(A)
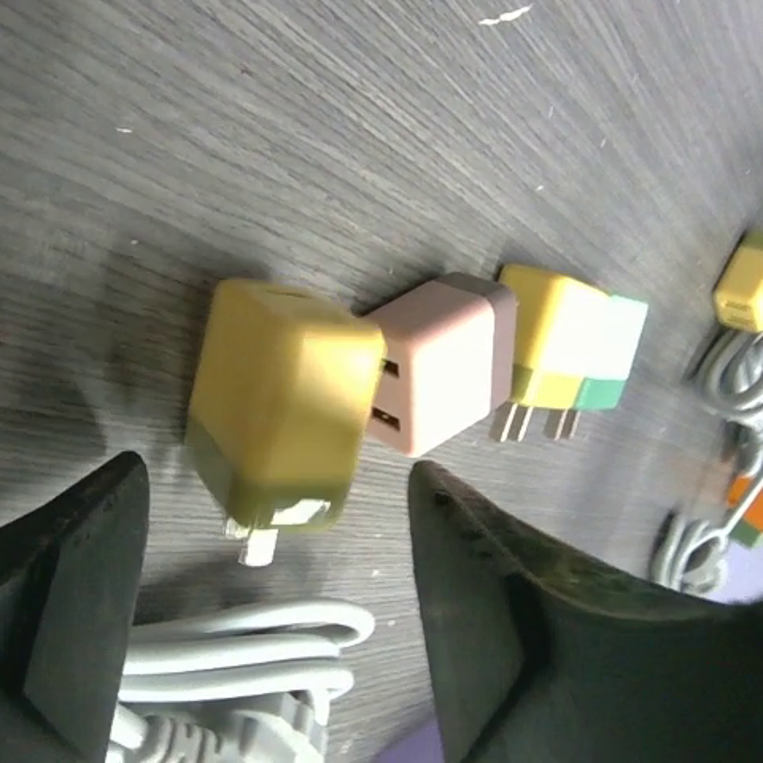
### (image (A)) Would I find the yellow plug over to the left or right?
Right.

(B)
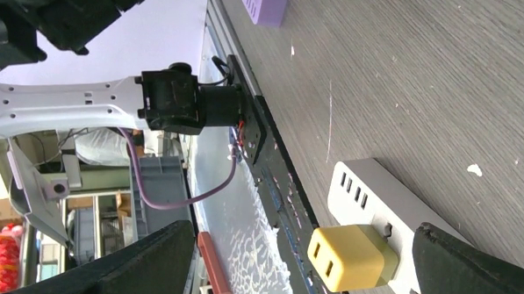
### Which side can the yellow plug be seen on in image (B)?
Right.

